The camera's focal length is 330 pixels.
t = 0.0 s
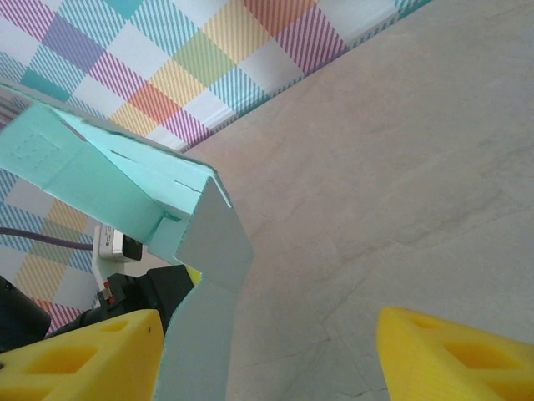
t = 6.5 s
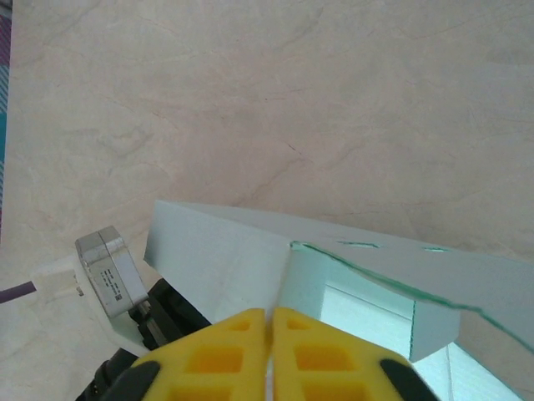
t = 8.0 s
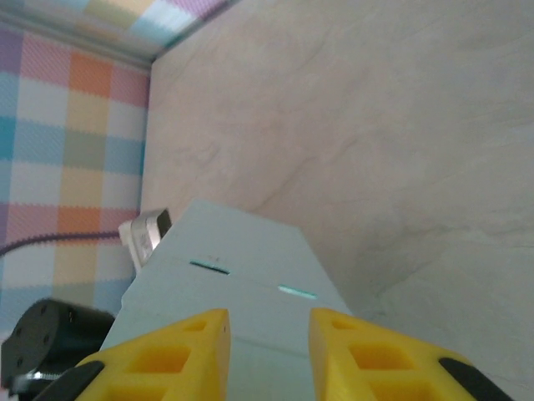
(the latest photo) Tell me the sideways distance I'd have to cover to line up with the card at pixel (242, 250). left 0.016 metres
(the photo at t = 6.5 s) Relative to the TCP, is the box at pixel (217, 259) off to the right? no
